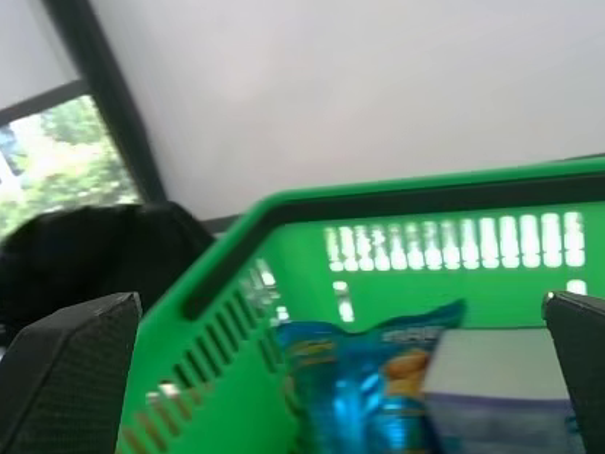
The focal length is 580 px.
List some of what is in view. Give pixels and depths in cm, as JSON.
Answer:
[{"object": "basket", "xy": [256, 358], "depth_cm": 35.9}, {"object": "white box", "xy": [503, 403], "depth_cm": 27.3}]

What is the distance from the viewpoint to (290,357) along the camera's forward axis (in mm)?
345

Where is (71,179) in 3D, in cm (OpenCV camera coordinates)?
(-44.3, -9.0, 109.5)

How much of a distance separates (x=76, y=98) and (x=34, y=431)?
0.984 m

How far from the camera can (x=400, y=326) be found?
1.111ft

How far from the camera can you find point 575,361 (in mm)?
95

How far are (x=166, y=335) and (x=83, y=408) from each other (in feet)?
0.771

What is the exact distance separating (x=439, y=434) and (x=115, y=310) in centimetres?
25.5

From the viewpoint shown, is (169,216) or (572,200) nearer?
(572,200)

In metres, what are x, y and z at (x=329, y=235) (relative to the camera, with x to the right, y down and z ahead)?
(0.018, 0.006, 0.392)

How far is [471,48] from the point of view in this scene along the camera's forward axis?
747mm

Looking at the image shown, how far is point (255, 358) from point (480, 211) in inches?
6.49

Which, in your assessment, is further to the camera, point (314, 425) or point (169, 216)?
point (169, 216)

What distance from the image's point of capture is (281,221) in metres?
0.400

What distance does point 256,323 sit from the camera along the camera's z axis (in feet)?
1.202

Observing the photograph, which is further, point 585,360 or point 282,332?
point 282,332

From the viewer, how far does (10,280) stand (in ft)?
2.850

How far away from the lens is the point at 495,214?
1.126ft
